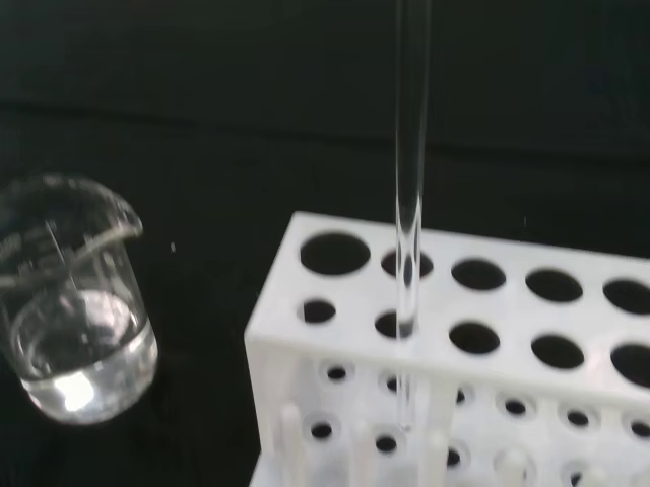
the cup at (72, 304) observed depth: 0.271 metres
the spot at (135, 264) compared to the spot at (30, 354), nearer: The spot at (30, 354)
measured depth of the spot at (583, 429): 0.289 metres
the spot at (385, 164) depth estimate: 0.451 metres
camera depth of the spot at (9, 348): 0.276 metres
